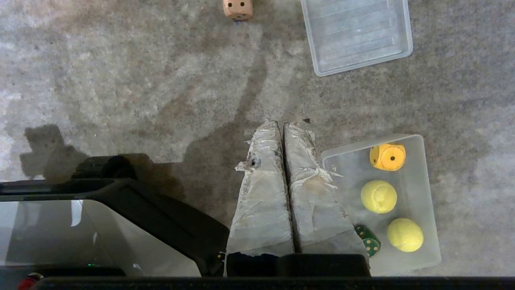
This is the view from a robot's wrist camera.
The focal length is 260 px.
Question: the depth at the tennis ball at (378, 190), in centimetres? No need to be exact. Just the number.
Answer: 49

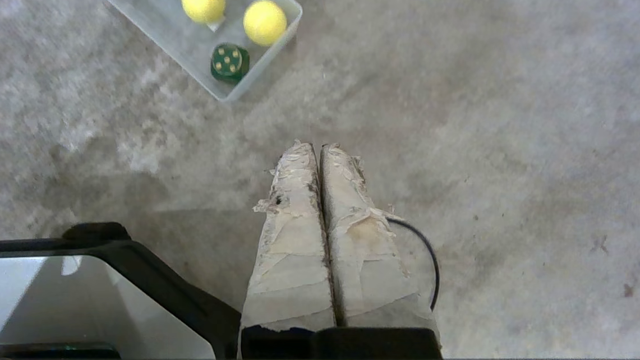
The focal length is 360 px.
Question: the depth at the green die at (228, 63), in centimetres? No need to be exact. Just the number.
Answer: 55

